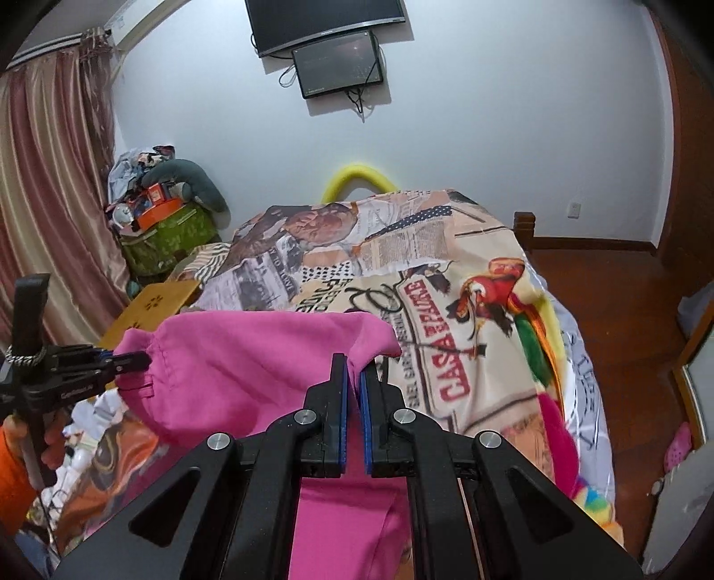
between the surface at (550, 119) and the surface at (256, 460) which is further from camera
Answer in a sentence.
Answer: The surface at (550, 119) sits farther back.
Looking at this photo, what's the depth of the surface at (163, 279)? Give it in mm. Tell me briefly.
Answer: 1527 mm or so.
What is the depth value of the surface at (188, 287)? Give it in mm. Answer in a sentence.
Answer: That's 790 mm.
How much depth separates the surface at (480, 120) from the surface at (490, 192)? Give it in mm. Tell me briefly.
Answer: 234 mm more distance.
